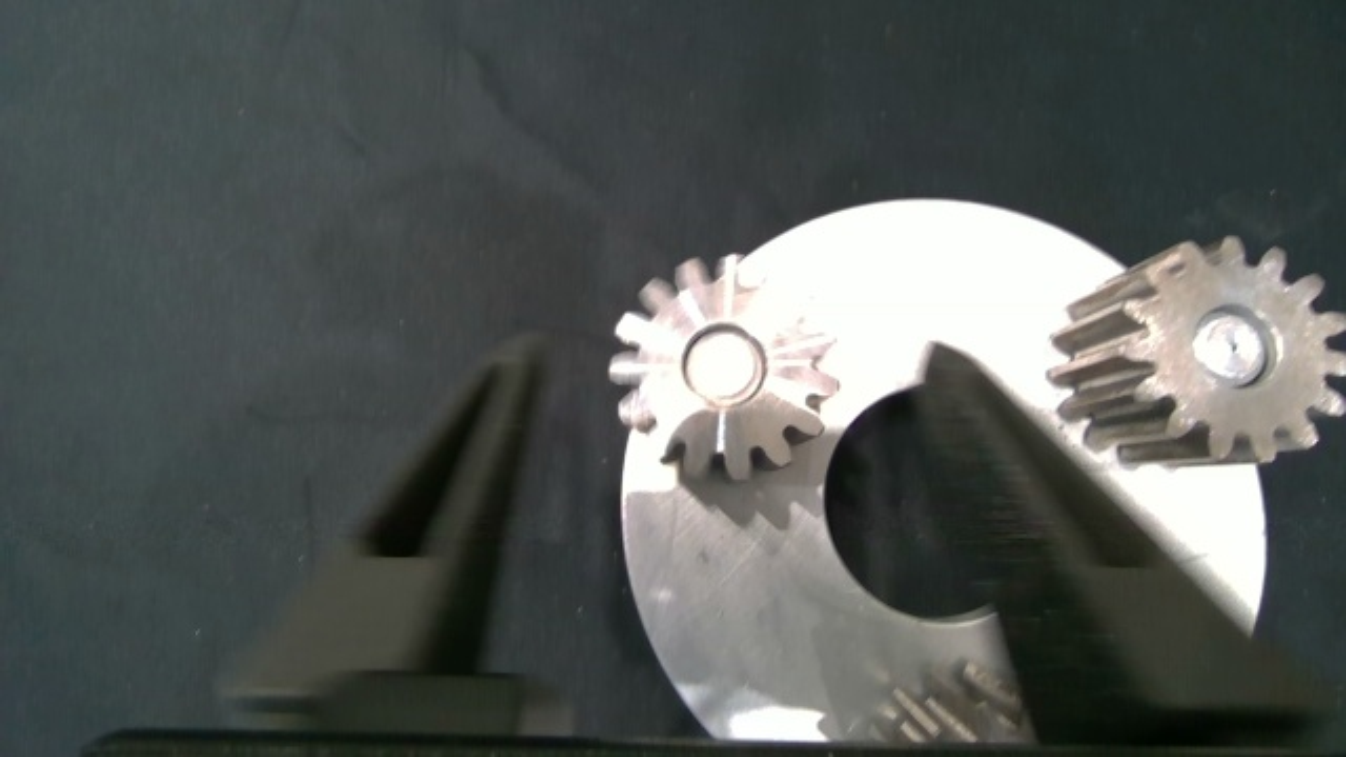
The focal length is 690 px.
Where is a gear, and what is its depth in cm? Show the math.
Location: (1193, 339)
Endpoints: (1195, 245), (1200, 462)
Apparent span = √((1200 − 1195)² + (462 − 245)²) = 217 px
Physical span ≈ 4.1 cm
Distance from the camera = focal length × physical span ÷ apparent span = 690 × 4.1 ÷ 217 = 13.0 cm
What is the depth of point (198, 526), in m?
0.158
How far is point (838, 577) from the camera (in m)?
0.146
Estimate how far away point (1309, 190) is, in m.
0.165
